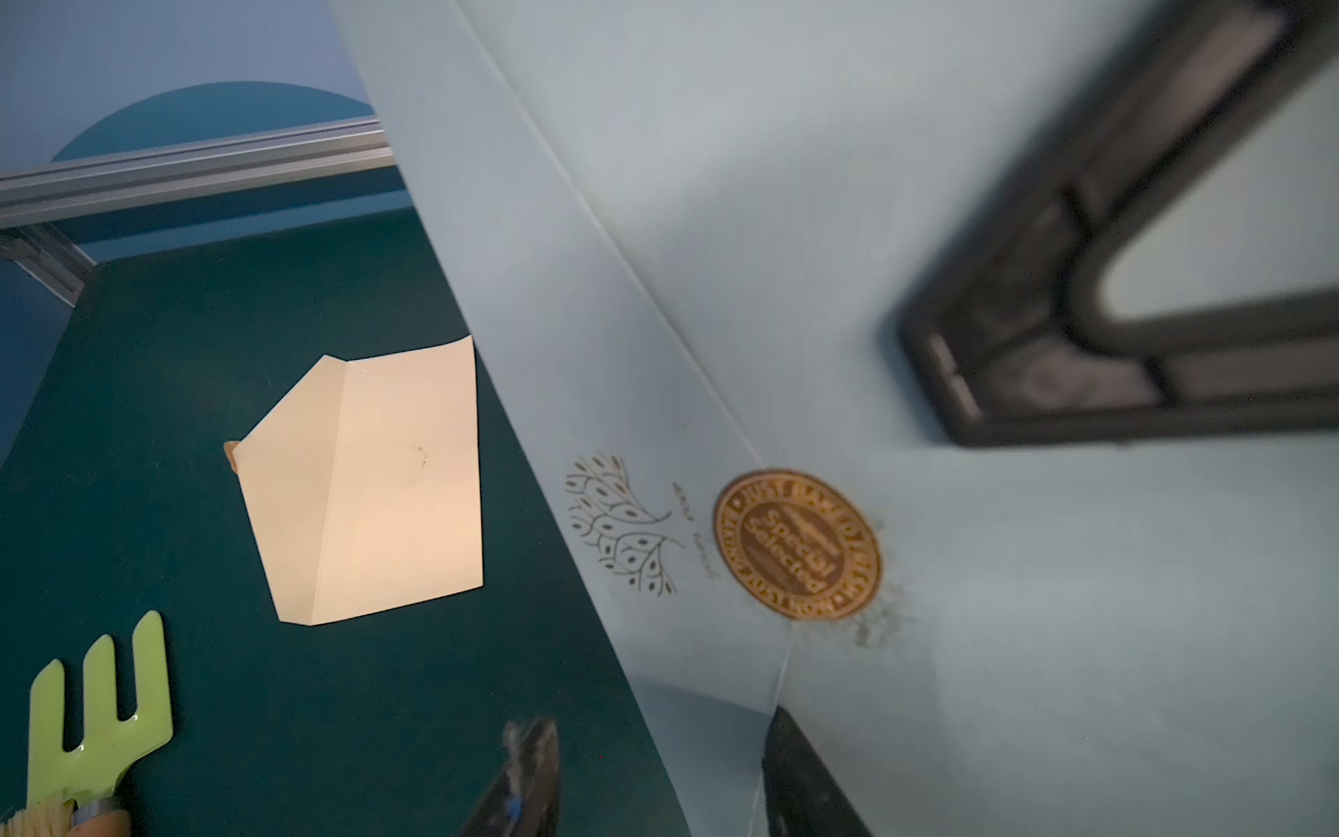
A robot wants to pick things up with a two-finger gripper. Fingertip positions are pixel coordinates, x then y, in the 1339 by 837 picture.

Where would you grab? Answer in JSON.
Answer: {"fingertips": [[228, 478], [337, 457]]}

